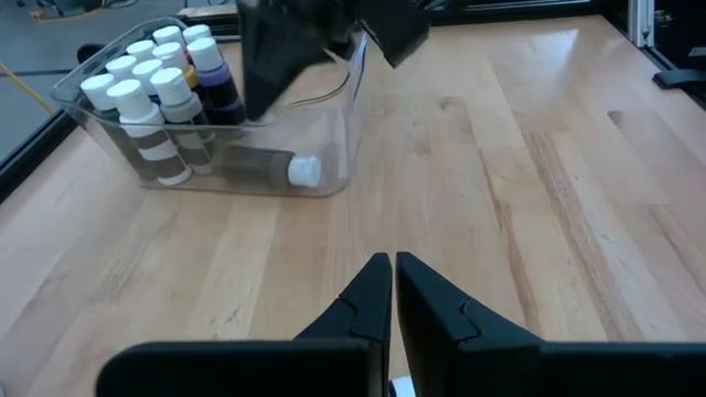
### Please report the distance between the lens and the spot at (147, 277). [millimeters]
288

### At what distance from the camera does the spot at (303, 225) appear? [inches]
12.2

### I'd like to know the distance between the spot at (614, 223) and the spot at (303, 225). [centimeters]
25.4

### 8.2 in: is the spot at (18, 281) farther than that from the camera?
Yes.

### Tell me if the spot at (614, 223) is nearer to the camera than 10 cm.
No.

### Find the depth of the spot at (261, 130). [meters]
0.288

